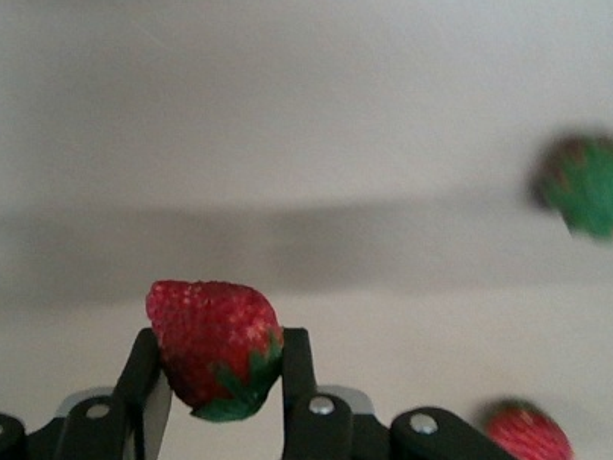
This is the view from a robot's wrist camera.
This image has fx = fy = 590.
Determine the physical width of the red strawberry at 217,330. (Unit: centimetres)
2.9 cm.
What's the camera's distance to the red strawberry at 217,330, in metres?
0.140 m.
